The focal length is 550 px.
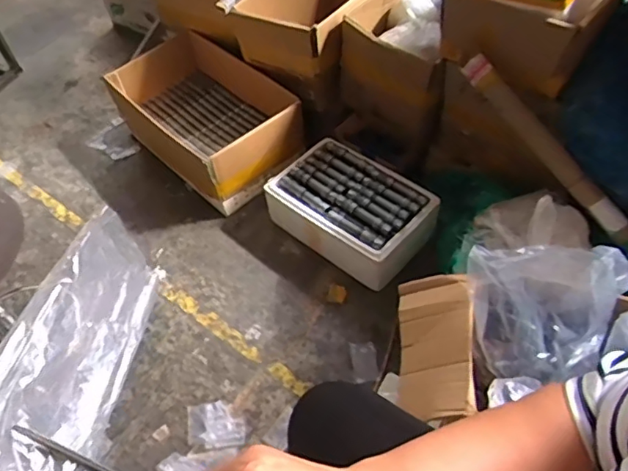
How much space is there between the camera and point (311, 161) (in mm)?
1397

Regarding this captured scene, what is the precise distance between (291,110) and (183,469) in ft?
2.938

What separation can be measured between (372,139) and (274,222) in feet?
1.114

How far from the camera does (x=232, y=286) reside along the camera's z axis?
1.398 meters

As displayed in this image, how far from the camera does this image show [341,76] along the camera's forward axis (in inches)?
55.09

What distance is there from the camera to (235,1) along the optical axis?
4.802 feet

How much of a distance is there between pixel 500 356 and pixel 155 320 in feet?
2.759

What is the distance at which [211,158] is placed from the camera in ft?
4.565

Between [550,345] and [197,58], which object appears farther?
[197,58]

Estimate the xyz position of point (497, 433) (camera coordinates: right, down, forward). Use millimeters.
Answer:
(113, 121, 334)

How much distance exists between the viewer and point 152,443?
1.185 meters

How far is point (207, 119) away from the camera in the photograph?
5.542 feet

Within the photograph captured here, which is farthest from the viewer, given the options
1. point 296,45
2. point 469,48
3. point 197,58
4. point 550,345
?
point 197,58

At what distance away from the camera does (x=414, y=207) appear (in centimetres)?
127.7

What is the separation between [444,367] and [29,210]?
4.258ft

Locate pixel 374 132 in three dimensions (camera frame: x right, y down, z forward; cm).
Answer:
(15.7, -26.7, 141.5)

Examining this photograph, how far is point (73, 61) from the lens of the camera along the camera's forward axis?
6.650 feet

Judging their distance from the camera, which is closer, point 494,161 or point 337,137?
point 494,161

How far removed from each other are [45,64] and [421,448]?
2154 mm

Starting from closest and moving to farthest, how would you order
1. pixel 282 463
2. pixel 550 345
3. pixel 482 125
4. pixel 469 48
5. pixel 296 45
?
pixel 282 463
pixel 550 345
pixel 469 48
pixel 482 125
pixel 296 45

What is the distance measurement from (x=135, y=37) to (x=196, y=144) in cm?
70.6

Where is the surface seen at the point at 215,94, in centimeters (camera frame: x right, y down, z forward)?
(-31.1, -44.6, 172.2)

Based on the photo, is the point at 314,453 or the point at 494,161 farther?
the point at 494,161
